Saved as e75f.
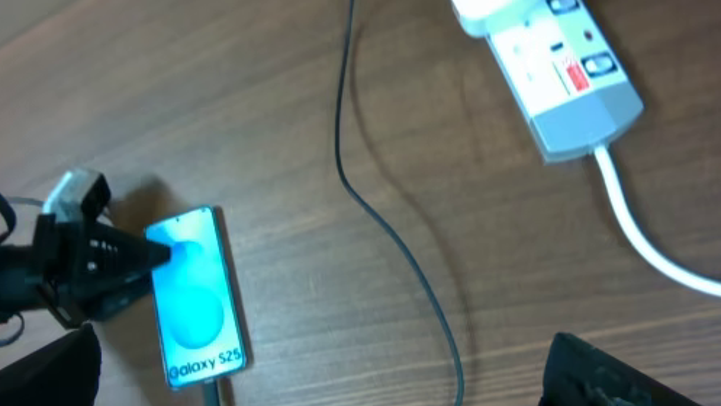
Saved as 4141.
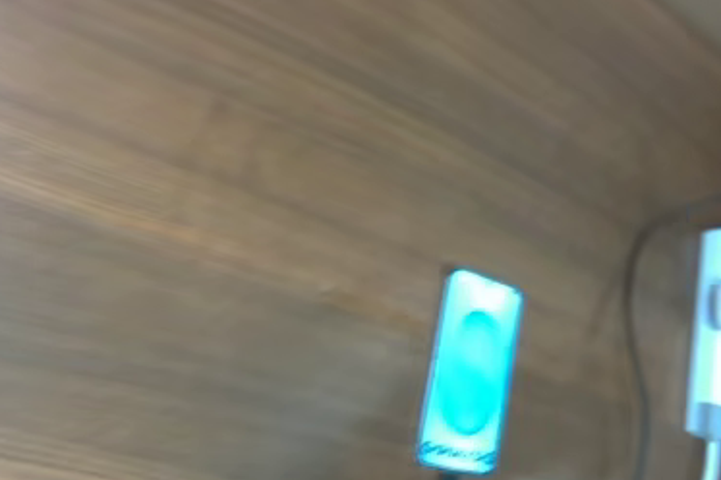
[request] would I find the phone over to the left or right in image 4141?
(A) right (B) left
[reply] (A) right
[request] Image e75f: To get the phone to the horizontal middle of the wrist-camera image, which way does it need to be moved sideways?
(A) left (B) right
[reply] (B) right
